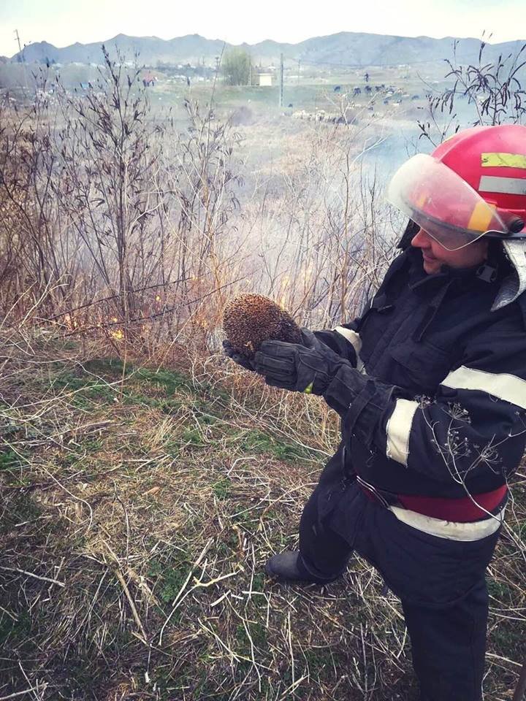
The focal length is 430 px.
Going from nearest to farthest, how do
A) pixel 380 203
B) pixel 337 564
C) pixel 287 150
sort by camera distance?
pixel 337 564 → pixel 380 203 → pixel 287 150

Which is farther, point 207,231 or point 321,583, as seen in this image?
point 207,231

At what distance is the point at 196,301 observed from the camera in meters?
3.76

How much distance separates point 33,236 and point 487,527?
387cm

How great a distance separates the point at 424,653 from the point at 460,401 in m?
0.91

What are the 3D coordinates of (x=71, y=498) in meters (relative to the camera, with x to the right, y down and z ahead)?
(-0.97, 0.75, 2.21)

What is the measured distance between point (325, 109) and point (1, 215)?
2.96 m

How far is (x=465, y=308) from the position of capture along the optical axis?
130 cm

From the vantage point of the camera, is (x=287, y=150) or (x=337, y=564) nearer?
(x=337, y=564)

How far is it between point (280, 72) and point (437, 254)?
14771mm

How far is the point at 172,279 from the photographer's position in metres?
4.07

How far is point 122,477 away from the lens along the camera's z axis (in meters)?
2.39

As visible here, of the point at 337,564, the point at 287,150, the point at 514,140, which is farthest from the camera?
the point at 287,150

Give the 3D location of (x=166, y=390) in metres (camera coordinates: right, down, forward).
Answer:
(-0.71, 0.29, 3.21)

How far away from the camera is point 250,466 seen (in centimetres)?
264

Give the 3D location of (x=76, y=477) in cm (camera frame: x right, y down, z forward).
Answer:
(-100, 68, 233)

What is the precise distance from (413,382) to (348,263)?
2091 millimetres

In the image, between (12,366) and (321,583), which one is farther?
(12,366)

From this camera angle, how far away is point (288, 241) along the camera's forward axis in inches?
158

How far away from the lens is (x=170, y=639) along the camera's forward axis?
178 cm

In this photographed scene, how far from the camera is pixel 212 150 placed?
11.8 ft

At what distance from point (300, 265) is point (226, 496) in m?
2.31

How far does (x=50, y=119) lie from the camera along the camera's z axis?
13.1 feet
